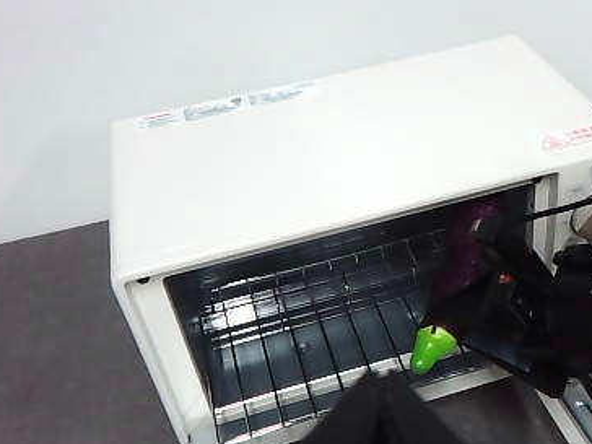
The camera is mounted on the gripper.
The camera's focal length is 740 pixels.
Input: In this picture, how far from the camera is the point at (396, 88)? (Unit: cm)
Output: 59.1 centimeters
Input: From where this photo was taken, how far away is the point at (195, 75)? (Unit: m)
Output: 0.803 meters
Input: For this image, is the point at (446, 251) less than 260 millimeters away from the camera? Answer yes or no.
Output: no
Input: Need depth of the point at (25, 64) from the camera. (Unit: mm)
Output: 766 millimeters
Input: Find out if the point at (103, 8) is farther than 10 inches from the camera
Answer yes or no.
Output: yes
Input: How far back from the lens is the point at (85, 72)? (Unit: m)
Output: 0.782 meters
